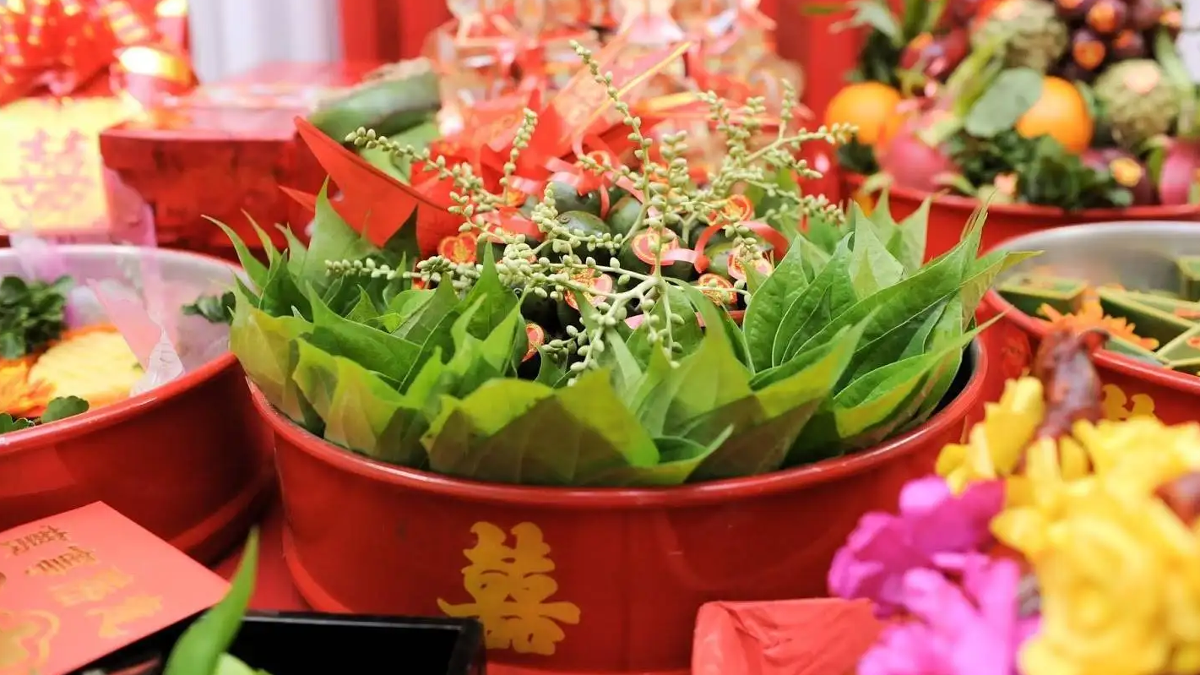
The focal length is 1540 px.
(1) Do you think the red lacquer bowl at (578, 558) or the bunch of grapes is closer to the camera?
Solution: the red lacquer bowl
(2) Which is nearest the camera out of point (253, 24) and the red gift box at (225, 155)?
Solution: Should be the red gift box at (225, 155).
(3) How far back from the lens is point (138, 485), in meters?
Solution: Maybe 0.815 m.
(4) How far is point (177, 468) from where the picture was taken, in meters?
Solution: That's 0.834 m.
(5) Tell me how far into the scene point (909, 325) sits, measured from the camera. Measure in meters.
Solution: 0.775 m.
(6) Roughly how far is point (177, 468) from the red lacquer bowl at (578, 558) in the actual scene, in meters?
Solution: I get 0.256 m.
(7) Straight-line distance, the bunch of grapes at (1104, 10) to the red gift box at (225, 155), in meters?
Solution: Roughly 0.699 m in a straight line.
